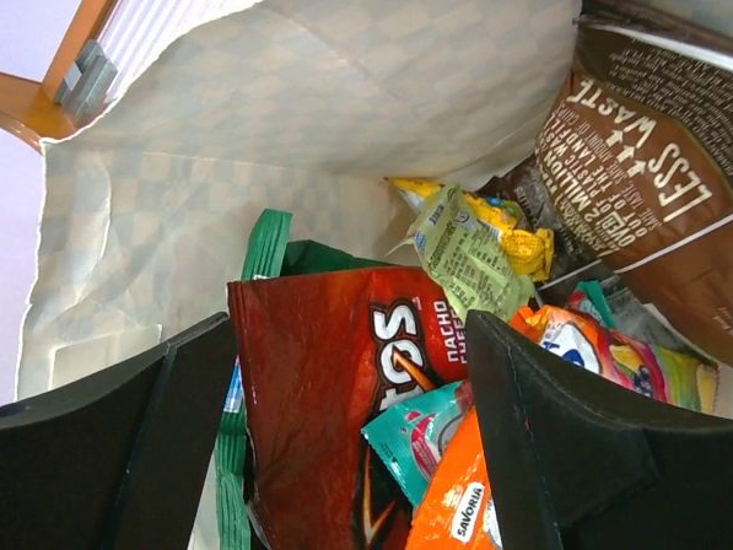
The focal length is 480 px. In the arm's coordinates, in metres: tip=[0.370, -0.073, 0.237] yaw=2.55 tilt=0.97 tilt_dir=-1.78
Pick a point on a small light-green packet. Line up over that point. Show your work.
Small light-green packet: pixel (459, 252)
Going straight down, the gripper lands at: (453, 298)
Offset right in the image ≈ -0.004 m
Offset up in the image ≈ 0.022 m
Image right, in the arm's axes = (cos(yaw), sin(yaw)) = (cos(2.55), sin(2.55)) = (-0.830, 0.558)
Image up, in the arm's axes = (-sin(yaw), cos(yaw)) = (-0.558, -0.830)
Move = offset right * image right + offset up * image up = -0.004 * (-0.830, 0.558) + 0.022 * (-0.558, -0.830) = (-0.009, -0.020) m
Target = tip + move = (0.370, -0.073) + (-0.009, -0.020) = (0.361, -0.093) m
Distance to move = sqrt((-0.009)^2 + (-0.020)^2) = 0.022 m
Lined up before moving (within 0.02 m)? 0.022 >= 0.02, so no
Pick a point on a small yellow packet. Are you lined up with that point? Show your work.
Small yellow packet: pixel (528, 249)
Going straight down, the gripper lands at: (453, 298)
Offset right in the image ≈ 0.025 m
Offset up in the image ≈ 0.024 m
Image right, in the arm's axes = (cos(yaw), sin(yaw)) = (cos(2.55), sin(2.55)) = (-0.830, 0.558)
Image up, in the arm's axes = (-sin(yaw), cos(yaw)) = (-0.558, -0.830)
Move = offset right * image right + offset up * image up = 0.025 * (-0.830, 0.558) + 0.024 * (-0.558, -0.830) = (-0.034, -0.006) m
Target = tip + move = (0.370, -0.073) + (-0.034, -0.006) = (0.336, -0.079) m
Distance to move = sqrt((-0.034)^2 + (-0.006)^2) = 0.035 m
Lined up (within 0.02 m)? 0.035 >= 0.02, so no
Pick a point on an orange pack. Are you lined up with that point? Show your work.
Orange pack: pixel (457, 516)
Going straight down, the gripper lands at: (453, 298)
Offset right in the image ≈ 0.015 m
Offset up in the image ≈ -0.086 m
Image right, in the arm's axes = (cos(yaw), sin(yaw)) = (cos(2.55), sin(2.55)) = (-0.830, 0.558)
Image up, in the arm's axes = (-sin(yaw), cos(yaw)) = (-0.558, -0.830)
Move = offset right * image right + offset up * image up = 0.015 * (-0.830, 0.558) + (-0.086) * (-0.558, -0.830) = (0.036, 0.080) m
Target = tip + move = (0.370, -0.073) + (0.036, 0.080) = (0.406, 0.007) m
Distance to move = sqrt(0.036^2 + 0.080^2) = 0.088 m
Lined up (within 0.02 m)? 0.088 >= 0.02, so no
